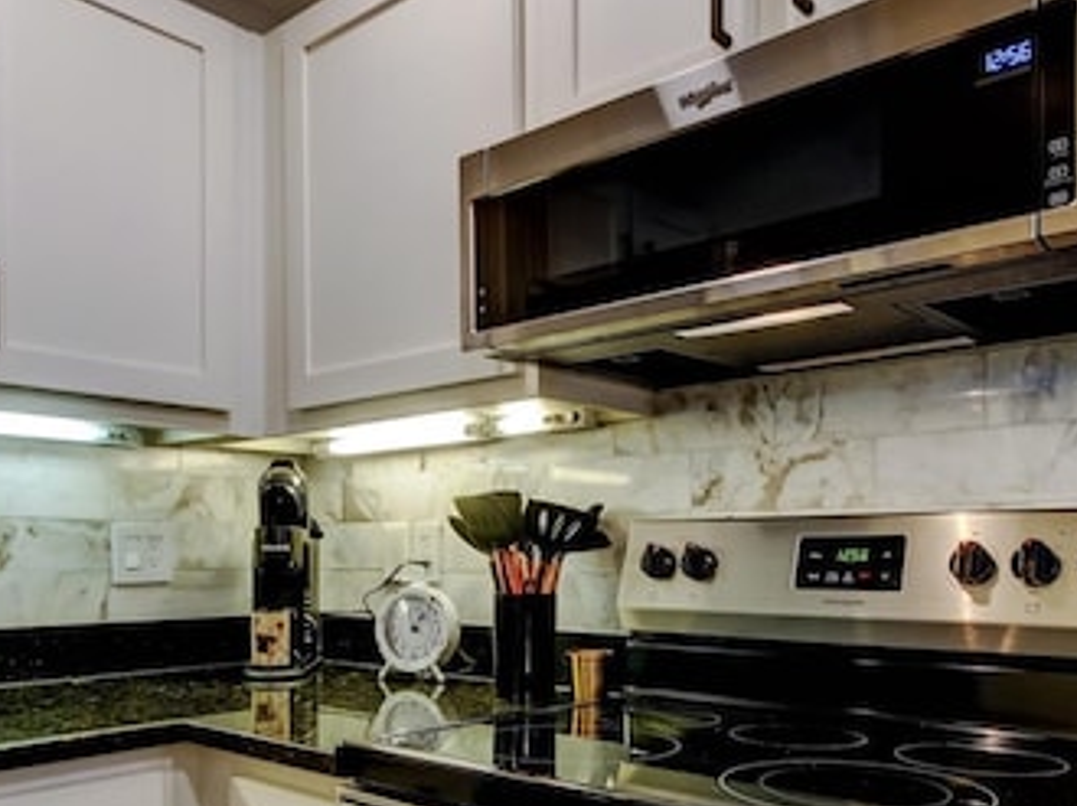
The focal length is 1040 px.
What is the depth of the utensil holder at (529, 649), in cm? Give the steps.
Edge pixels: (526, 592), (525, 704)
Physical span ≈ 17.8 cm
Span in the image = sqrt((526 - 525)^2 + (704 - 592)^2) = 112 px
Distance = focal length * physical span / span in the image = 1040 * 17.8 / 112 = 165.3 cm
